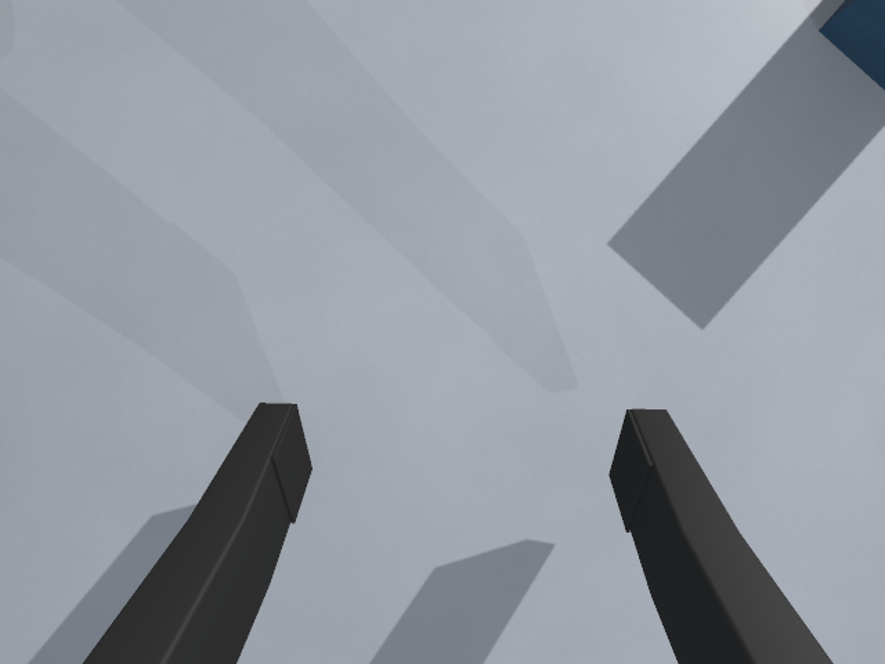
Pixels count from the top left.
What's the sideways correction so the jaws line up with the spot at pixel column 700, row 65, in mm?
61 mm to the right

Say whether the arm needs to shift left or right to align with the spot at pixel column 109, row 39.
left

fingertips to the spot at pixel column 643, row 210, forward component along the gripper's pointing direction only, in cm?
4.8 cm

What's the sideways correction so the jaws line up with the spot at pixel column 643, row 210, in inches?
1.8 in to the right

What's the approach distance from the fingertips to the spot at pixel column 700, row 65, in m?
0.073 m

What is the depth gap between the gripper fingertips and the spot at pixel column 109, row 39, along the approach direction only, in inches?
2.5 in

